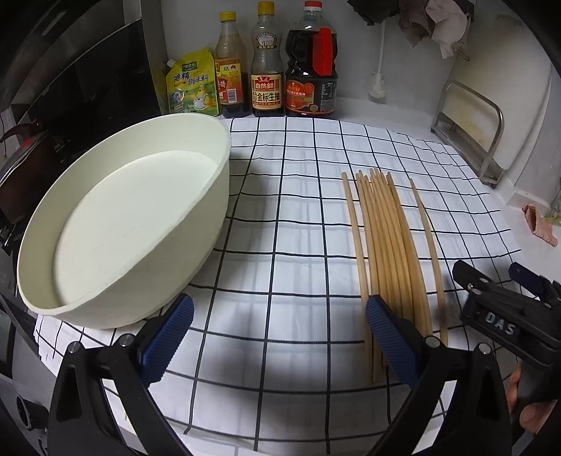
the checked cloth seen at (280,218) depth from viewpoint ... 22.3cm
greater camera distance (the surface at (266,180), the cream basin seen at (116,224)) ... The surface at (266,180)
distance camera to the surface at (353,94) ... 39.7cm
the surface at (337,363) observed depth ... 13.5cm
the surface at (116,112) range from camera ... 35.3cm
